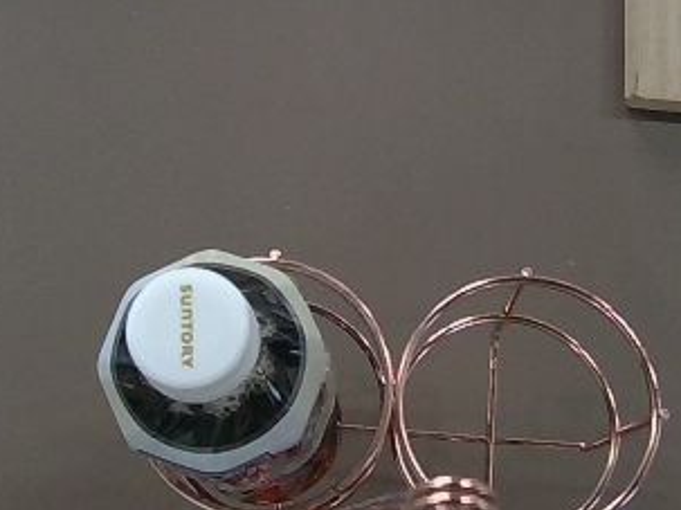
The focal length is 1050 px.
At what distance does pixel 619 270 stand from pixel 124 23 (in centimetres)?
27.8

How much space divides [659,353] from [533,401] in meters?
0.068

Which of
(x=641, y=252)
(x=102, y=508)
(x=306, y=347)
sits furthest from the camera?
(x=641, y=252)

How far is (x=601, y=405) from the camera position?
1.662ft

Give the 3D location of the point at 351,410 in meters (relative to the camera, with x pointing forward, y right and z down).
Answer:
(0.499, 0.005, 0.074)

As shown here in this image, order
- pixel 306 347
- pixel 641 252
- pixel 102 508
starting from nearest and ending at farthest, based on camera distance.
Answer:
1. pixel 306 347
2. pixel 102 508
3. pixel 641 252

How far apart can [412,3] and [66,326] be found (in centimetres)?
23.9

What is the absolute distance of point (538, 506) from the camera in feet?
1.622

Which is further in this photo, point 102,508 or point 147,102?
point 147,102

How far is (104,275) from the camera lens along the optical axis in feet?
1.656

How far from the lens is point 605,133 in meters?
0.535

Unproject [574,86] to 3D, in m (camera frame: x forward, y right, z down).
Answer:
(0.539, 0.120, -0.087)

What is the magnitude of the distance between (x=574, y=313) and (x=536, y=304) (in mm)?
19

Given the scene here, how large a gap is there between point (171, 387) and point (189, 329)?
0.017 m

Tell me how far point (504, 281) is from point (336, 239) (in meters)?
0.085

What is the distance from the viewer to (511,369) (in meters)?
0.507

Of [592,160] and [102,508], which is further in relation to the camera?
[592,160]

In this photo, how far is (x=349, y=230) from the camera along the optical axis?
51.7 centimetres

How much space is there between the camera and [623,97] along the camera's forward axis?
0.539 meters

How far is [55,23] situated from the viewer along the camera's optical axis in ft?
1.737

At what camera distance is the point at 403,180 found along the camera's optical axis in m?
0.523

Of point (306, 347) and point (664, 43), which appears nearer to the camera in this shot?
point (306, 347)

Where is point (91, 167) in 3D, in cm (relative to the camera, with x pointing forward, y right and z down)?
(51.5, -12.3, -4.3)
